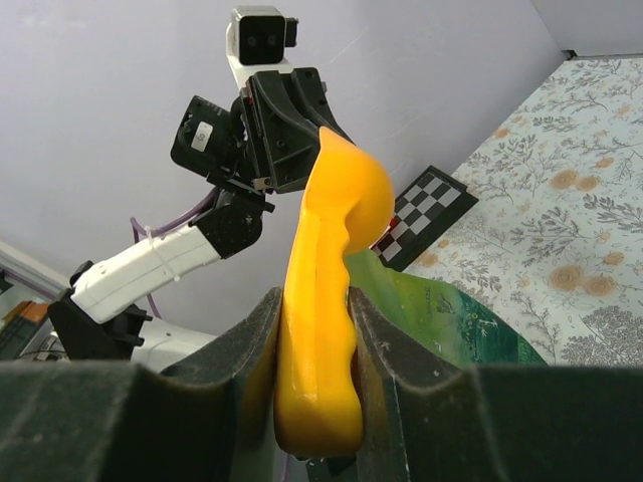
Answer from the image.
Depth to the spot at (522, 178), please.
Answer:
Roughly 66.1 cm.
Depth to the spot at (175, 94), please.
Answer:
Roughly 69.0 cm.
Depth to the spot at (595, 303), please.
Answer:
Roughly 44.9 cm.
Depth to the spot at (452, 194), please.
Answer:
Roughly 71.5 cm.
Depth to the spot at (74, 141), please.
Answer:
Roughly 68.4 cm.
